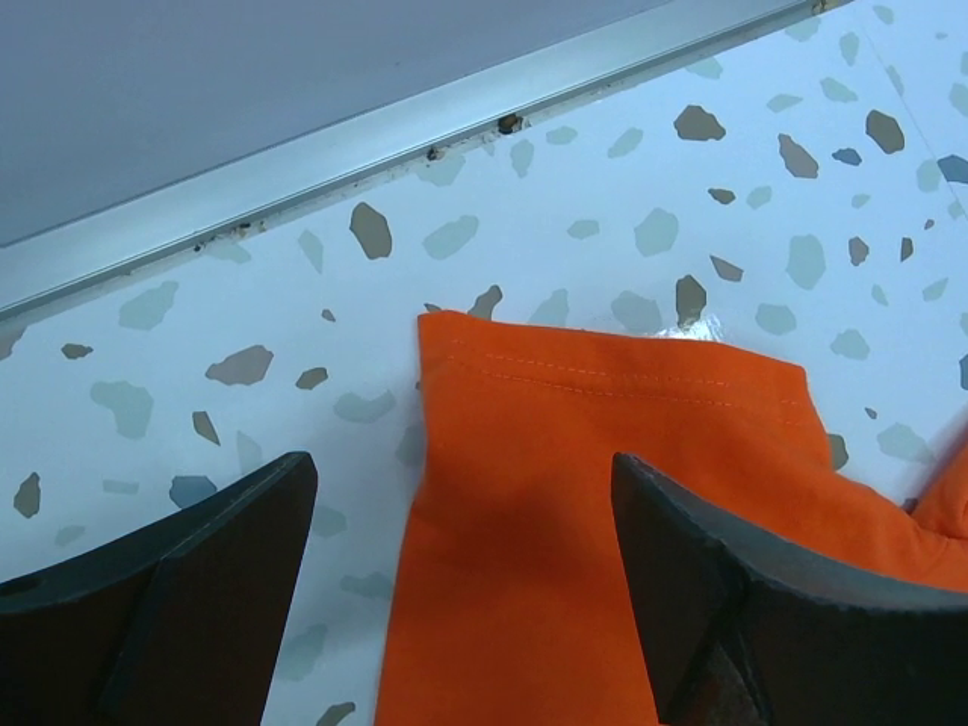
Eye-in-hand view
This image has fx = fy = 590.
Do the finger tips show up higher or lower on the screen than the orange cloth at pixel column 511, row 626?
Higher.
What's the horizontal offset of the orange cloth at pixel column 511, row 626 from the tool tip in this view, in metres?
Right: 0.014 metres.
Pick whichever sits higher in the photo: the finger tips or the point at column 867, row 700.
The finger tips.
